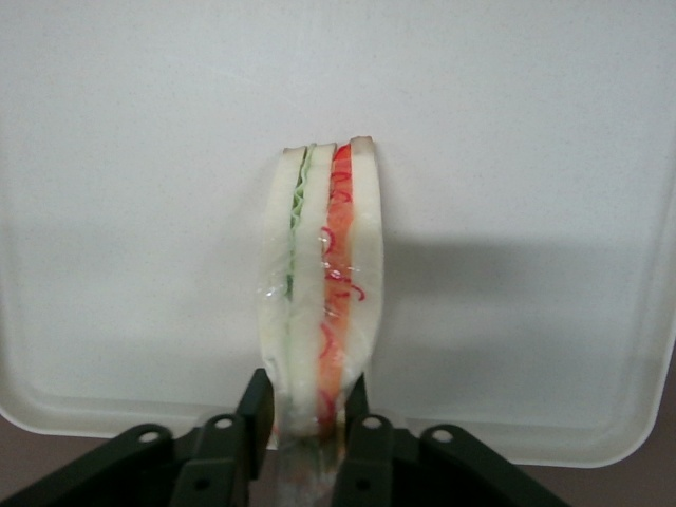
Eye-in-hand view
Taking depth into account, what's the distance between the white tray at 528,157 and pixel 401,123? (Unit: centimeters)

6.6

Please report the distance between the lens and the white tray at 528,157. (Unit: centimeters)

20.6

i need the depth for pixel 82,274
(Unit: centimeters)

22.7

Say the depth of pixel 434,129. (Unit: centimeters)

20.4

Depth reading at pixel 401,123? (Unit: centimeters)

20.4

